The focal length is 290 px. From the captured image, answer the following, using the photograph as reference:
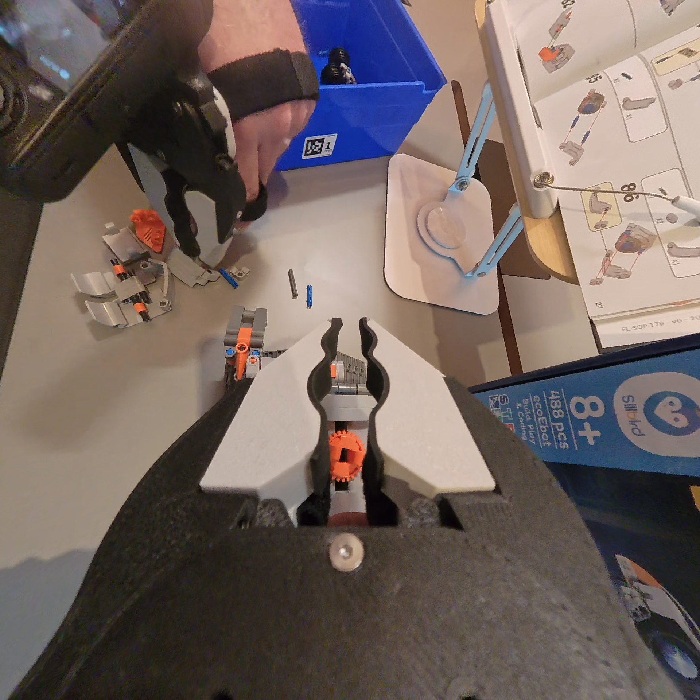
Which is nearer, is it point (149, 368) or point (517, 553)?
point (517, 553)

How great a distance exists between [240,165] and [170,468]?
19.7 cm

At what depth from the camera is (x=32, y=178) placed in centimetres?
10.9

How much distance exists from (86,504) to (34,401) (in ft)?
0.29

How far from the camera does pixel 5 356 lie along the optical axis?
231 millimetres

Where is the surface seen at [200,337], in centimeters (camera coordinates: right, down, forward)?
(-14.1, -1.2, 27.7)

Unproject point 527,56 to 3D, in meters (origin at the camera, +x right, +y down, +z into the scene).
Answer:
(0.141, -0.234, 0.234)

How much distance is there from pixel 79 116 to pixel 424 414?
16.4 centimetres

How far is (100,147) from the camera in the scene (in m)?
0.12

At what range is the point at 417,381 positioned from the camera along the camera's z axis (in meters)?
0.09

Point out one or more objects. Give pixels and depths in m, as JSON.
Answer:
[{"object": "beige table", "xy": [113, 397], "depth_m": 0.245}, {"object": "orange gear", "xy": [345, 458], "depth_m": 0.183}, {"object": "blue pin", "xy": [309, 296], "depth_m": 0.316}, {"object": "blue bin", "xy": [371, 102], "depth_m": 0.309}, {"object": "dark pin", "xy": [292, 283], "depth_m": 0.315}]

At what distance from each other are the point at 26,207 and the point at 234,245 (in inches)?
6.59

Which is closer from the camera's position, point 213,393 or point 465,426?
point 465,426

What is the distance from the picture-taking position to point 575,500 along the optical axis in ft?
0.64

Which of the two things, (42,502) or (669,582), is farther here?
(42,502)

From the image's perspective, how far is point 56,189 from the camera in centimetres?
11.9

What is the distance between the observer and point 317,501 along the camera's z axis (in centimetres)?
14.0

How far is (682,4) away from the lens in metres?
0.19
